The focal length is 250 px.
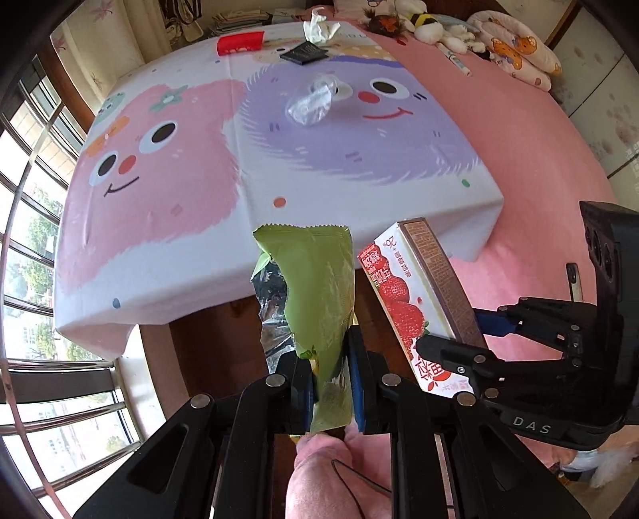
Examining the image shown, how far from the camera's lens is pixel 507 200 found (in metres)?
0.447

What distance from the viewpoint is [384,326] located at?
2.877 ft

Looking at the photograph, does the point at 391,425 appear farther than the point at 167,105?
No

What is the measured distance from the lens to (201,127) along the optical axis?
10.00 inches

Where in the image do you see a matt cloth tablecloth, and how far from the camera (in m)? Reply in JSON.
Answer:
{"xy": [168, 224], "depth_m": 0.215}

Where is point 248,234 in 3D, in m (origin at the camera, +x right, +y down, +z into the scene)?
(-0.076, -0.035, 0.219)

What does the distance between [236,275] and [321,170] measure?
13.8cm

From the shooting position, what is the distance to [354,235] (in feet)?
0.755

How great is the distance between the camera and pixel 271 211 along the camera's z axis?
22.8 cm

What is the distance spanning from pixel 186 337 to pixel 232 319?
0.204 m

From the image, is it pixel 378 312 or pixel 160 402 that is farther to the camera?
pixel 378 312

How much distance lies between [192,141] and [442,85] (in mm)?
755

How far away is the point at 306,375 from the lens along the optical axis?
0.083 metres

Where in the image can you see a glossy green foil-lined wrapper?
(320, 296)

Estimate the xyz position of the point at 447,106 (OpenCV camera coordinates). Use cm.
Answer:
(33.2, -46.4, 52.0)

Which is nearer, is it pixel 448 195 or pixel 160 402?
pixel 448 195

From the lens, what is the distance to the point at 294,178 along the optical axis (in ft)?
0.788

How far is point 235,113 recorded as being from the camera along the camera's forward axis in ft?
0.866

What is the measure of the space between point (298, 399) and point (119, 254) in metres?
0.267
